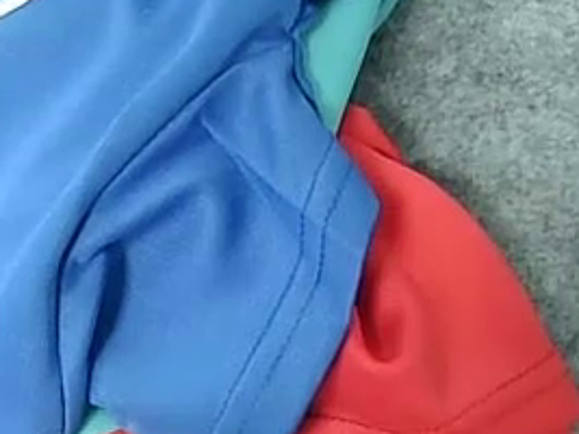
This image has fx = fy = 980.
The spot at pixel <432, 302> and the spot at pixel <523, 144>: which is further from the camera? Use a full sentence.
Of the two, the spot at pixel <432, 302> and the spot at pixel <523, 144>, the farther is the spot at pixel <523, 144>.
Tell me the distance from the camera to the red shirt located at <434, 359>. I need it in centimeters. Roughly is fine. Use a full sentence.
Relative to the camera, the red shirt located at <434, 359> sits at a depth of 24 centimetres.
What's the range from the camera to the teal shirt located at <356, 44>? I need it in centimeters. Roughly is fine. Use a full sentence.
The camera's distance to the teal shirt located at <356, 44> comes out to 26 centimetres.
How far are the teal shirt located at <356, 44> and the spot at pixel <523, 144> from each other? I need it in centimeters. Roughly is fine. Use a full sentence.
The distance of the teal shirt located at <356, 44> from the spot at pixel <523, 144> is about 6 centimetres.
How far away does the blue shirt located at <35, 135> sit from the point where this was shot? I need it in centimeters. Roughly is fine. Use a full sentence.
The camera is separated from the blue shirt located at <35, 135> by 25 centimetres.
